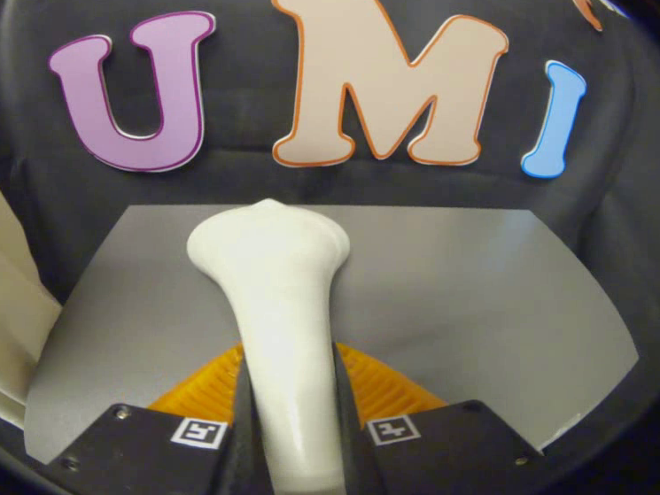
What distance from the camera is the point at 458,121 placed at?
384 millimetres

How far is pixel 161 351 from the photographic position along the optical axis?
0.182 meters

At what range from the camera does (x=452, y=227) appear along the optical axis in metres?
0.406

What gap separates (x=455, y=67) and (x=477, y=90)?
0.196ft

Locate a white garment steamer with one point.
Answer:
(280, 302)

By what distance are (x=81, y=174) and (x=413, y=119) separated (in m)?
0.621

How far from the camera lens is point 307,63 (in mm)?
300

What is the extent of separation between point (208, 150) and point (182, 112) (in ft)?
0.274

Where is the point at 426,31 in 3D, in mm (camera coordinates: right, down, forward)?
(151, -343, 268)

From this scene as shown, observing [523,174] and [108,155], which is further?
[523,174]

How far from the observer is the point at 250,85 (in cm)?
31.5

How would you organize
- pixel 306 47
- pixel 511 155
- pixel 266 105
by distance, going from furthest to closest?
1. pixel 511 155
2. pixel 266 105
3. pixel 306 47

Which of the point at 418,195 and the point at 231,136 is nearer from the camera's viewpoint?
the point at 231,136

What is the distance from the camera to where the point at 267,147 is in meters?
0.396

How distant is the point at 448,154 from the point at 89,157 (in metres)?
0.653

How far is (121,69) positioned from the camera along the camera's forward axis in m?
0.256

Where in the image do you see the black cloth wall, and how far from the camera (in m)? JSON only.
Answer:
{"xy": [258, 169], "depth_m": 0.425}

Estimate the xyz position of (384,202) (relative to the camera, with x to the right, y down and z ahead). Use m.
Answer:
(0.099, -0.091, 0.496)

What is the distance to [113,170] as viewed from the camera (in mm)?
392
